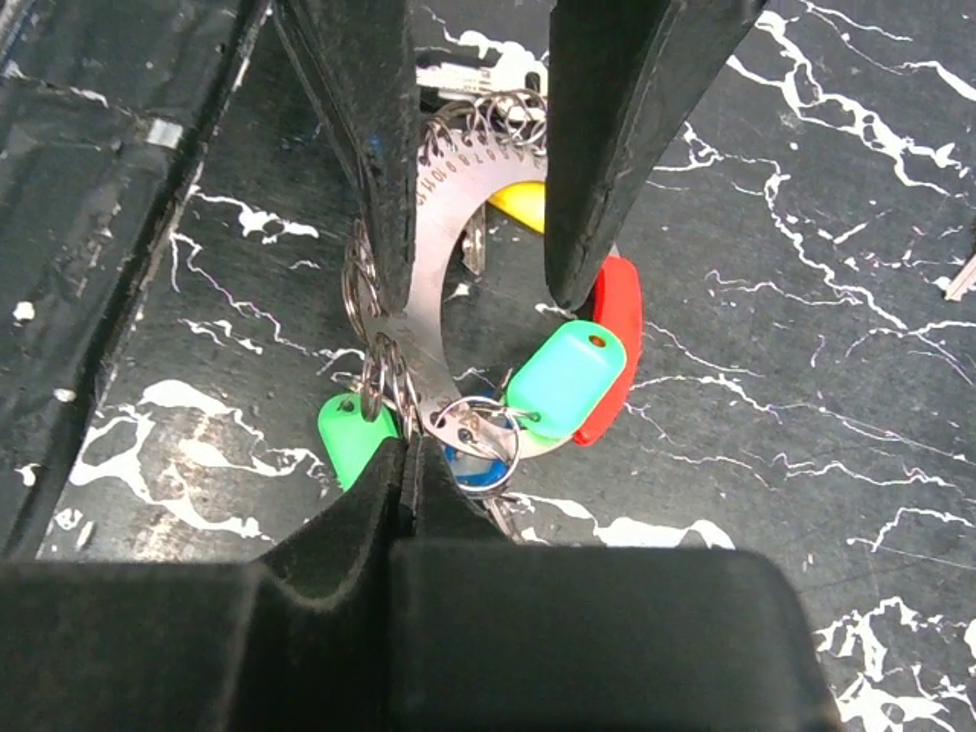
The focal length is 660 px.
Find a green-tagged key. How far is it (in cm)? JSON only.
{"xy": [568, 374], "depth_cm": 17.4}
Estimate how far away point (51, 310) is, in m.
0.209
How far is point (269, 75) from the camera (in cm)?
23.2
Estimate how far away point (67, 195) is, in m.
0.216
